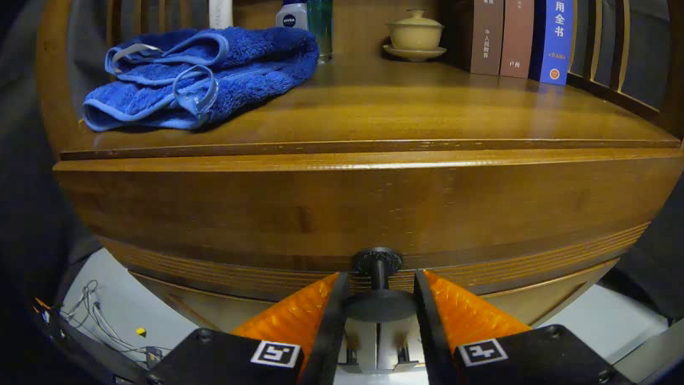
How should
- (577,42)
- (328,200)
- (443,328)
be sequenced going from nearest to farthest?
(443,328)
(328,200)
(577,42)

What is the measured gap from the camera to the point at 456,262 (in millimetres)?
139

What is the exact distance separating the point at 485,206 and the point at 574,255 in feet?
0.341

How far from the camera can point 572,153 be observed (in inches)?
4.02

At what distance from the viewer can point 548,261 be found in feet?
0.452

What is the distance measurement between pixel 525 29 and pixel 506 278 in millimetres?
293

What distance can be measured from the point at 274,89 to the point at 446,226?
15.7cm

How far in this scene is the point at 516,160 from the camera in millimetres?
102

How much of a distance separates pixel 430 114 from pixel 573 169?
0.280 ft

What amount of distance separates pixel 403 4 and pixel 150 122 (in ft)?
1.309

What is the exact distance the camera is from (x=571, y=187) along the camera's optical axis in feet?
0.344

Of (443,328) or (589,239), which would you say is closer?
(443,328)

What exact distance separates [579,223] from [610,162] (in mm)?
48

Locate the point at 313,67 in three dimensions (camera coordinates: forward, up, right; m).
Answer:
(0.258, 0.145, -0.033)

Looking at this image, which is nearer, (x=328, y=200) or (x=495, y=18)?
(x=328, y=200)

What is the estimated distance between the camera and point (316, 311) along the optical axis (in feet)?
0.346

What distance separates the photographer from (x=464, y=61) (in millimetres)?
263

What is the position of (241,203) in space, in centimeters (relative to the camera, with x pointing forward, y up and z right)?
(12.2, -0.7, -4.6)

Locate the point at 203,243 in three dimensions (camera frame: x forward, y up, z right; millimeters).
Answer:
(144, -35, -81)

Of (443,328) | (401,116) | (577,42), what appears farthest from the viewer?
(577,42)

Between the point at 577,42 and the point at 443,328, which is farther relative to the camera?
the point at 577,42

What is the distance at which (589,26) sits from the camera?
0.159m

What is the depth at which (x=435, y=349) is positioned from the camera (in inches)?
2.92
